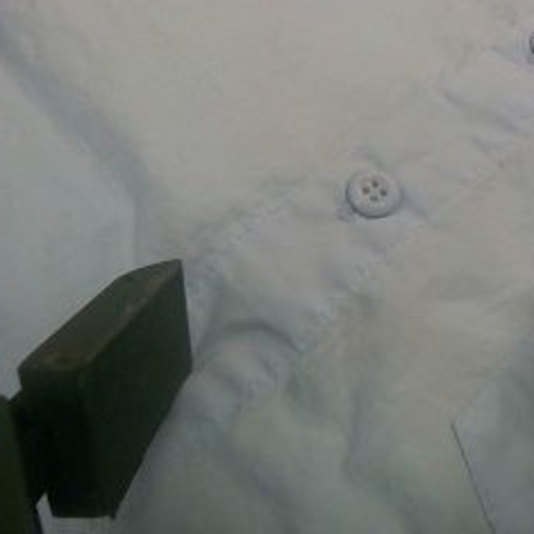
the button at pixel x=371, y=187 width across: 0.5 in.
